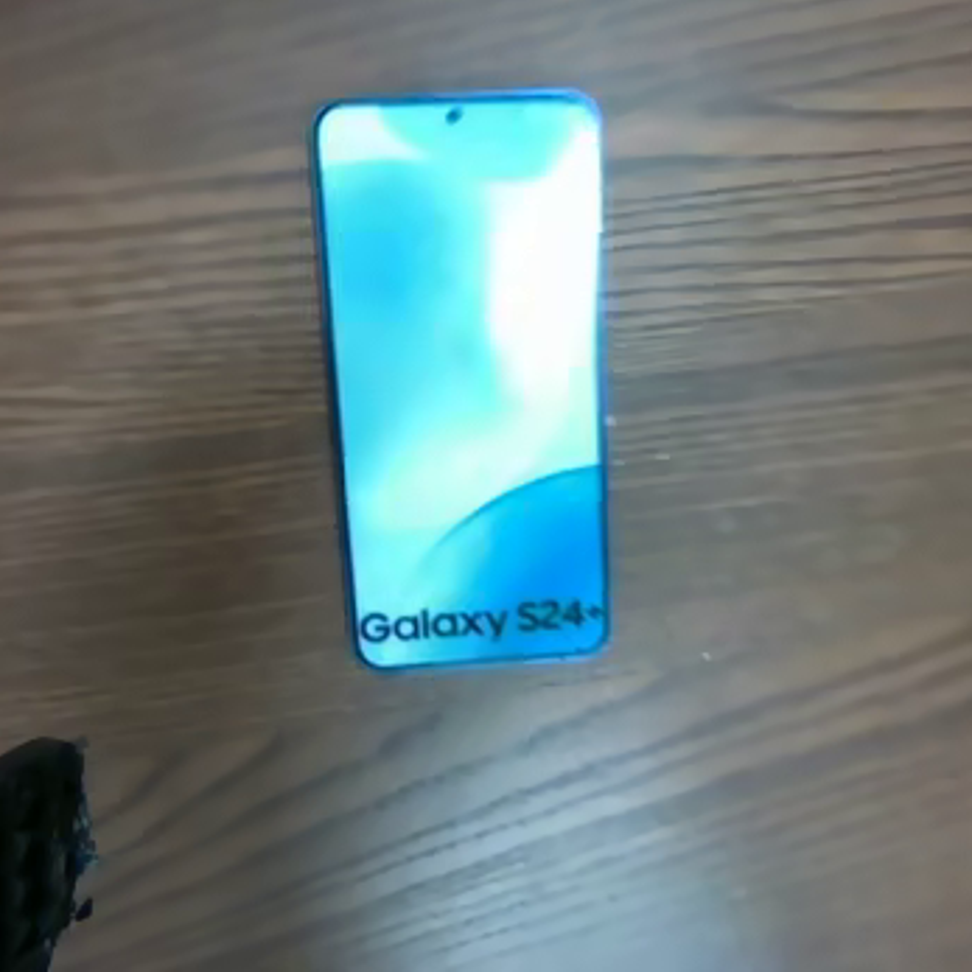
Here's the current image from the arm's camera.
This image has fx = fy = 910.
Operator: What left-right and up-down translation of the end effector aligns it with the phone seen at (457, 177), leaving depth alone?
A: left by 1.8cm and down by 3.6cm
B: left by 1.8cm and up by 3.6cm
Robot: B
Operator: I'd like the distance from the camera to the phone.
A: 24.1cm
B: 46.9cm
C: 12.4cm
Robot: A
